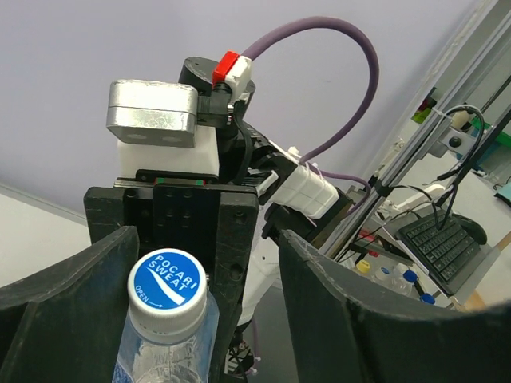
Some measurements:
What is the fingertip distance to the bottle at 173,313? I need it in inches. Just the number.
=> 1.6
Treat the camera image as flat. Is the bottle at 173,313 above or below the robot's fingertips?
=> below
